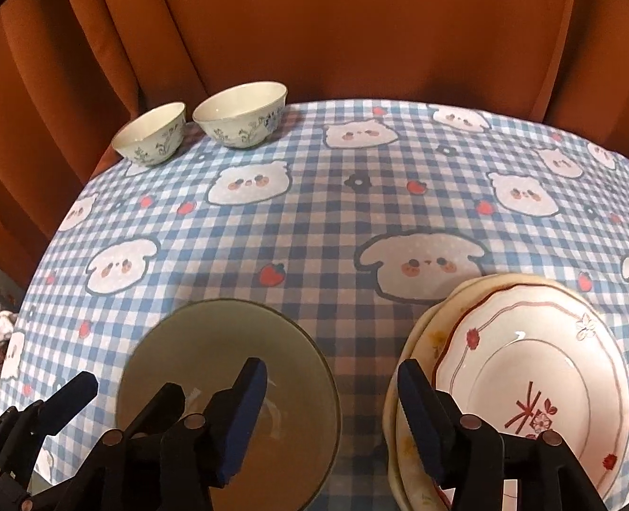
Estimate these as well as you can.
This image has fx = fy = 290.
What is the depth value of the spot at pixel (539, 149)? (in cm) 34.7 cm
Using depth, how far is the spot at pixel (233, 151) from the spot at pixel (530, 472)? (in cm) 42.6 cm
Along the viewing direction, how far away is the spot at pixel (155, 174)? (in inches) 14.9 in
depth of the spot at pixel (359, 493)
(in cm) 13.8 cm
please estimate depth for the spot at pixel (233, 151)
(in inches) 14.9 in
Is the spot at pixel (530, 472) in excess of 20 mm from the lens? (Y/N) Y
